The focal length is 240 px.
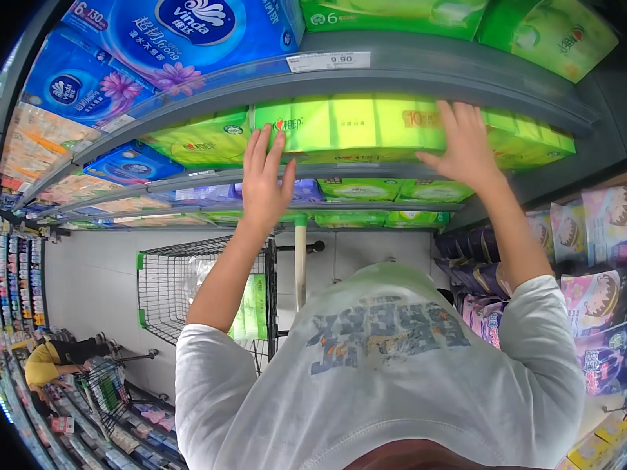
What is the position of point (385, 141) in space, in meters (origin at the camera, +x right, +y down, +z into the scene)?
(0.104, -0.139, 0.324)

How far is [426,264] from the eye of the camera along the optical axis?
4.493 ft

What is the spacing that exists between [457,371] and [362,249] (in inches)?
52.33

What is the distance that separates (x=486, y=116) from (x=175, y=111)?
0.55m

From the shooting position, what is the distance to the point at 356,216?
1170 mm

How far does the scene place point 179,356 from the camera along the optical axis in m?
0.28

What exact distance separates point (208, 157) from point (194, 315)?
0.41 metres

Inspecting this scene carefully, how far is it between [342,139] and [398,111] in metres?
0.10

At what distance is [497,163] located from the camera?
0.41 meters

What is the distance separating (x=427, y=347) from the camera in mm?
220

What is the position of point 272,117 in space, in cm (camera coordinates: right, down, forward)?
(-6.7, -18.5, 34.7)

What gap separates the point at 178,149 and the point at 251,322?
26.35 inches

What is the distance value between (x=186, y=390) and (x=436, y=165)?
0.47m

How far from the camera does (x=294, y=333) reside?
33.0 centimetres

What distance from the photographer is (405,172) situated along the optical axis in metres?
0.60

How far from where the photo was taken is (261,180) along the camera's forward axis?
1.076 feet

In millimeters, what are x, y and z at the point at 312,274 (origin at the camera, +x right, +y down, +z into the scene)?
(-10, 229, 1394)

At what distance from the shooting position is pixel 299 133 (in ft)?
1.13
